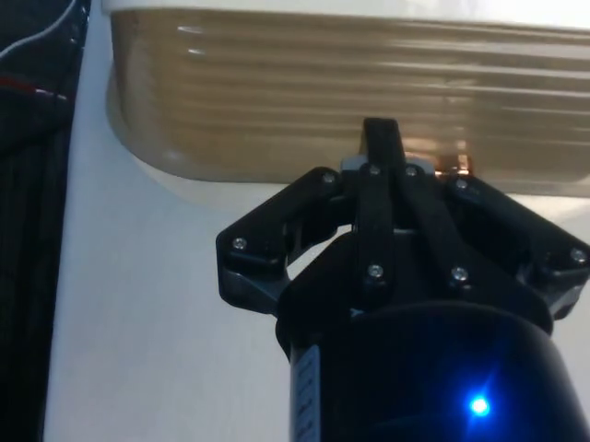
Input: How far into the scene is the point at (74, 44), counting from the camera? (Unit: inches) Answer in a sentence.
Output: The point at (74, 44) appears at a camera distance of 50.3 inches.
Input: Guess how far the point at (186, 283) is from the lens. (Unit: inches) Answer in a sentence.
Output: The point at (186, 283) has a depth from the camera of 21.8 inches.
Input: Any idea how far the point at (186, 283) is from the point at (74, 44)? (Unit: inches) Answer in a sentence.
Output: The segment joining the point at (186, 283) and the point at (74, 44) has a length of 37.3 inches.
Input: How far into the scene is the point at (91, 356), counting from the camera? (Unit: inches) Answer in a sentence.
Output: From the viewpoint of this photo, the point at (91, 356) is 22.7 inches away.
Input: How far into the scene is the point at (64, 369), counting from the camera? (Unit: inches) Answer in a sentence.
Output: The point at (64, 369) is at a depth of 22.8 inches.
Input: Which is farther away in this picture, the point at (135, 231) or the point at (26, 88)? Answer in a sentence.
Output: For the point at (135, 231) versus the point at (26, 88), the deeper object is the point at (26, 88).
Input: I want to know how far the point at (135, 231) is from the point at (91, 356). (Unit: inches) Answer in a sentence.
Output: The point at (91, 356) lies at a distance from the point at (135, 231) of about 5.7 inches.
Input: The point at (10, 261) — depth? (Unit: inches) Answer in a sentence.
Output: The camera is separated from the point at (10, 261) by 51.8 inches.
